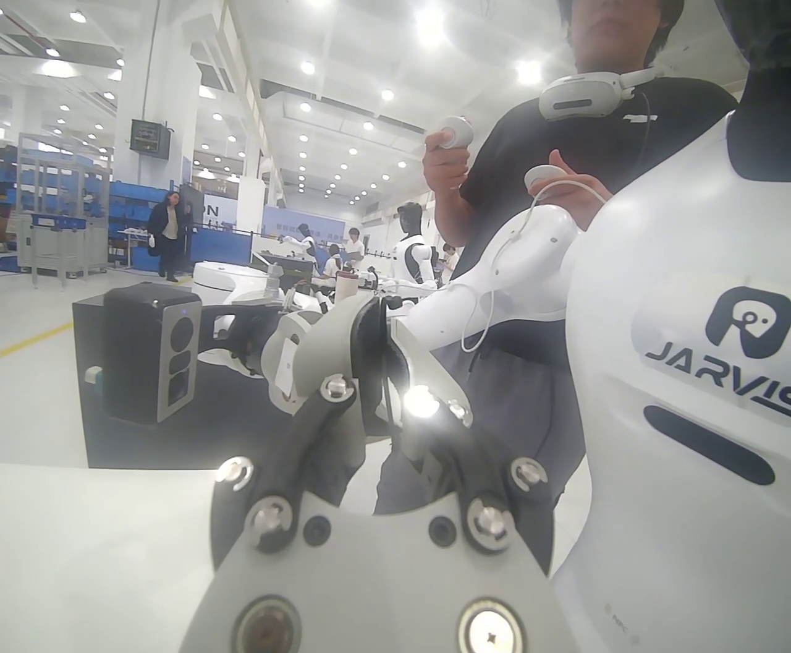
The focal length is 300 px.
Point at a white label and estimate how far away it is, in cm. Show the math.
Position in the image: (284, 379)
Endpoints: (282, 391), (289, 339)
Apparent span = √((289 − 282)² + (391 − 339)²) = 52 px
True span ≈ 3.9 cm
Depth = focal length × true span ÷ apparent span = 300 × 3.9 ÷ 52 = 22.5 cm
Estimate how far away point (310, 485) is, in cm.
7.3
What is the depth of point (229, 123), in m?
6.481
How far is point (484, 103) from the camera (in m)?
5.613
